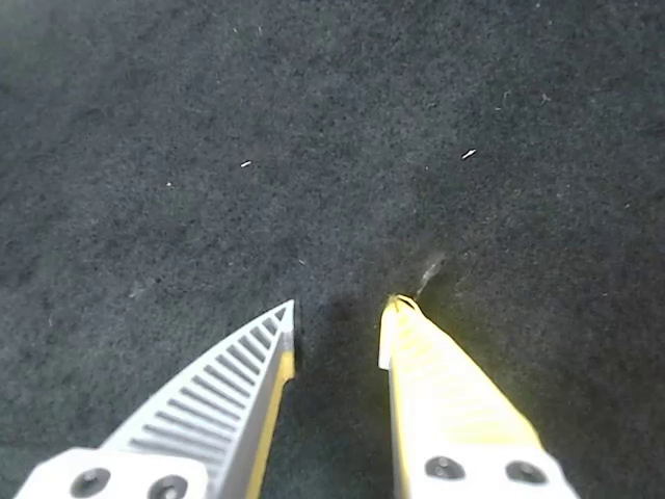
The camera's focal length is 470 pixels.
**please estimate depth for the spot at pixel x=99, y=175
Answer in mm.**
It's 147 mm away.

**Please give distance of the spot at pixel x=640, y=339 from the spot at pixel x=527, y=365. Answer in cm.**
I'd say 3.3 cm.

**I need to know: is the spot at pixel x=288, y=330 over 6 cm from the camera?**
yes

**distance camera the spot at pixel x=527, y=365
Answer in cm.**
The depth is 13.4 cm.

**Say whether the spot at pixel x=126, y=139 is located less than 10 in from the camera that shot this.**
yes

